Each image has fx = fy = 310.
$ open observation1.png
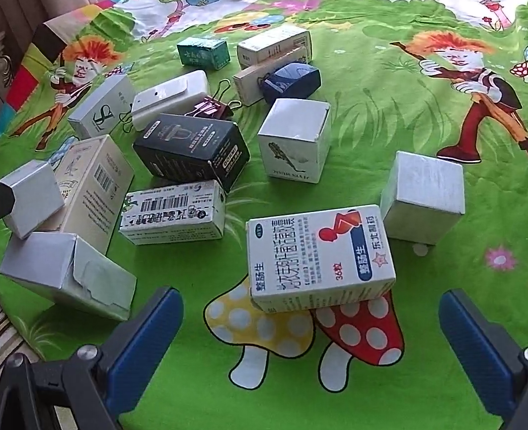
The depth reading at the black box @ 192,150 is 8.0 in.
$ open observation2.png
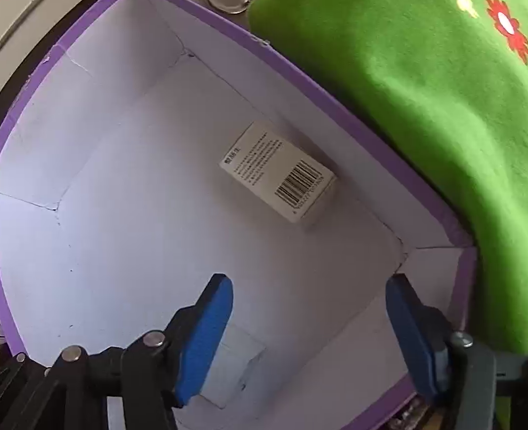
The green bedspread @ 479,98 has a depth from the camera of 3.2 in.
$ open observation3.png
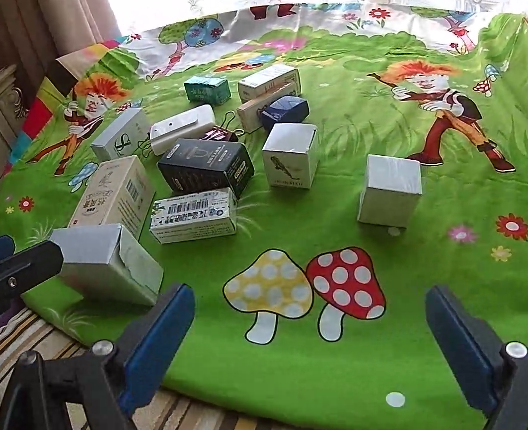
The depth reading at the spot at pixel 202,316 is 8.4 in.
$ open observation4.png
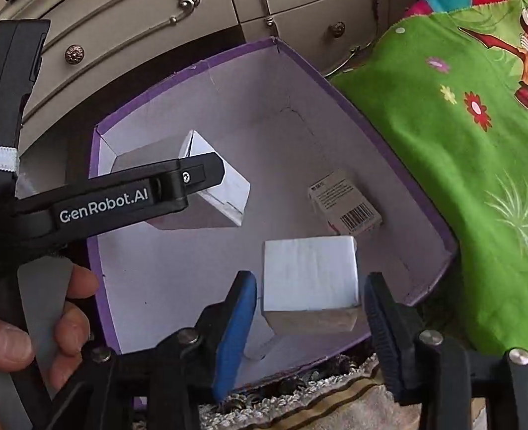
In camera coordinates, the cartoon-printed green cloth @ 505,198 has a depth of 6.5 in.
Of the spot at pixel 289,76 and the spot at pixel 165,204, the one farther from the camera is the spot at pixel 289,76.
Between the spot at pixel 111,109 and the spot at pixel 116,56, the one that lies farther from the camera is the spot at pixel 111,109.
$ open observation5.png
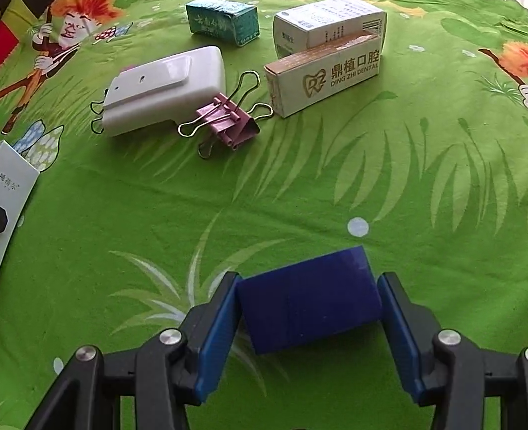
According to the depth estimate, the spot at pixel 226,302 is 3.8 in from the camera.
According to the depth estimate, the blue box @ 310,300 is 3.9 in from the camera.
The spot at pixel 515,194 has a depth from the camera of 5.0 in.
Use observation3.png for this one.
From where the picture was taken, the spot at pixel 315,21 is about 20.8 in away.
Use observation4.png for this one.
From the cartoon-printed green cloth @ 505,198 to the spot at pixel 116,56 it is 18.5 in.
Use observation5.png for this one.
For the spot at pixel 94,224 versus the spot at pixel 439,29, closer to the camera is the spot at pixel 94,224.
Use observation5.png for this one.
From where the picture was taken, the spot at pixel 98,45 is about 11.7 in away.
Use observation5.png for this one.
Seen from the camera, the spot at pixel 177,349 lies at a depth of 2.9 in.
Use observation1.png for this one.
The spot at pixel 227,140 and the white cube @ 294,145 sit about 1.9 in from each other.
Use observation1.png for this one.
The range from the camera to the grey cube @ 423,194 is 5.5 in.
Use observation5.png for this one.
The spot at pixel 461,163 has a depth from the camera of 5.6 in.
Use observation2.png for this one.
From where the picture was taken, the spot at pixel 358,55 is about 3.4 in away.
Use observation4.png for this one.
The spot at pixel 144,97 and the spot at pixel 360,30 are 14.9 in apart.
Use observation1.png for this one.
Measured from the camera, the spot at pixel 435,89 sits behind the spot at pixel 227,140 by 1.6 in.
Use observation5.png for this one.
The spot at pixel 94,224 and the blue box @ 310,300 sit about 5.3 in from each other.
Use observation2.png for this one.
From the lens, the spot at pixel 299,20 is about 4.0 in away.
